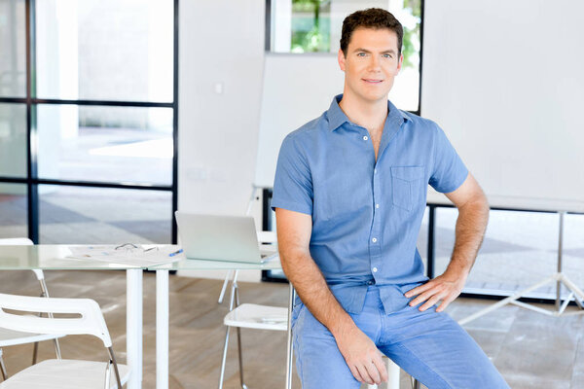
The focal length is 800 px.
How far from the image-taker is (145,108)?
6312mm

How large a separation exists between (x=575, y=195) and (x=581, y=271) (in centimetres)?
158

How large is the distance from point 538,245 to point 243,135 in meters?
2.36

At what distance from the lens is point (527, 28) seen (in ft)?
15.0

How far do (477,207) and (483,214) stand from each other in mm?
28

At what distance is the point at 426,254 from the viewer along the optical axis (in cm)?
583

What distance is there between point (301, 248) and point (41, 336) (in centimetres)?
134

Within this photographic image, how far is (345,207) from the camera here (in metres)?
2.27

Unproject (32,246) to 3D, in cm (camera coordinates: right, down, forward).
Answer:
(-107, 21, 329)

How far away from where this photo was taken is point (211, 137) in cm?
611

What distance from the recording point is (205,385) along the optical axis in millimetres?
3777

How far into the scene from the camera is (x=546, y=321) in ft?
16.6

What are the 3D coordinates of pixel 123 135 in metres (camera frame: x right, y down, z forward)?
(-1.36, -0.48, 6.43)

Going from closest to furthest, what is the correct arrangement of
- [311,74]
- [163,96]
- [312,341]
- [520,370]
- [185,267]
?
1. [312,341]
2. [185,267]
3. [520,370]
4. [311,74]
5. [163,96]

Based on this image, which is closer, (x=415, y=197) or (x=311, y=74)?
(x=415, y=197)

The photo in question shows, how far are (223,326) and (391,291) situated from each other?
9.06 ft

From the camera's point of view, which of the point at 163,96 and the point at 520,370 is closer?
the point at 520,370

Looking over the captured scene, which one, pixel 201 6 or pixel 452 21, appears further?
pixel 201 6

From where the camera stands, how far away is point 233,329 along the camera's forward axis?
476cm

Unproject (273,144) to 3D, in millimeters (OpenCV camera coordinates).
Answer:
(-122, -341, 5410)

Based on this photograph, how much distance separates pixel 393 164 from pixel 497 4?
8.90ft

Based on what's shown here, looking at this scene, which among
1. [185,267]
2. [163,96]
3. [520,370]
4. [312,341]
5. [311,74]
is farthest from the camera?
[163,96]

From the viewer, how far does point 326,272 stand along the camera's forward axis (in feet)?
7.54
